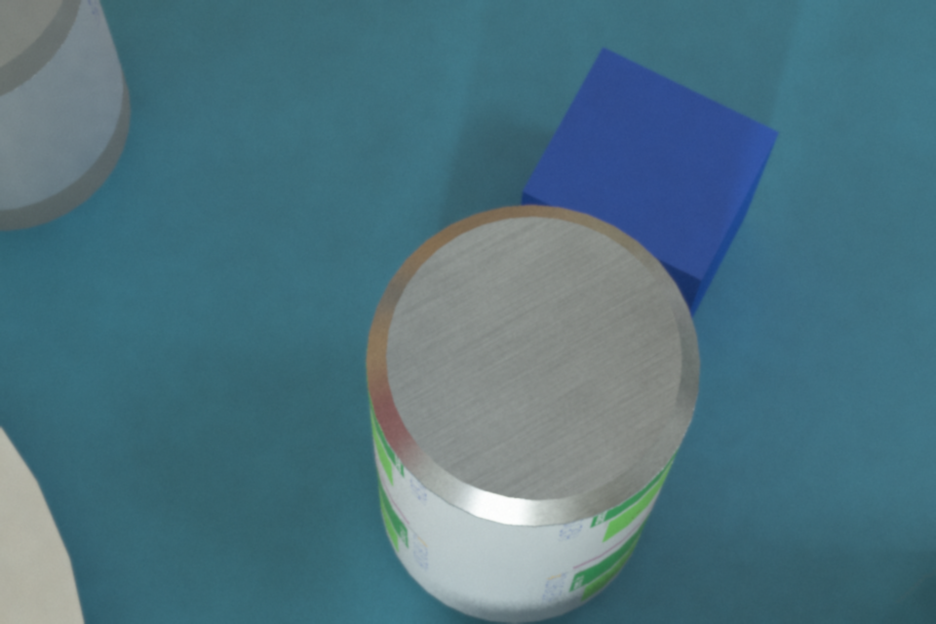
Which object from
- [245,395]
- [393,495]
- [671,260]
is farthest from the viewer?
[245,395]

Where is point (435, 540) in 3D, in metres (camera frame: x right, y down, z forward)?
(-0.007, 0.049, 0.461)

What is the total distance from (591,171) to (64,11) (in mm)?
126

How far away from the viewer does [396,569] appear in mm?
533

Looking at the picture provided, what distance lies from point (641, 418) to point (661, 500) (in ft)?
0.41

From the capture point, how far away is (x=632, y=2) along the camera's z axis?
0.58m

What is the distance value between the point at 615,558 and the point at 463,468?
0.08m

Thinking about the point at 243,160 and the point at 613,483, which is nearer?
the point at 613,483

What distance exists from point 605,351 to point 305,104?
6.86 inches

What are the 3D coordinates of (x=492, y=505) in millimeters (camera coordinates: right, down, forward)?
(5, 37, 416)

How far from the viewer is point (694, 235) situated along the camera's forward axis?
0.50 metres

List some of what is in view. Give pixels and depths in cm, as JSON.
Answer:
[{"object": "block", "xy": [655, 167], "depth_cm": 50.5}]

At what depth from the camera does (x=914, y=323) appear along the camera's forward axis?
55.4 cm

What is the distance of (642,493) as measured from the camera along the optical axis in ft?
1.40

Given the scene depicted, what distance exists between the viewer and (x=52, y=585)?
51.2cm

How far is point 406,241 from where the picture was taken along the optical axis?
1.834 feet

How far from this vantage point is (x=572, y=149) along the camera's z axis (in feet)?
1.66

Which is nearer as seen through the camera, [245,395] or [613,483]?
[613,483]
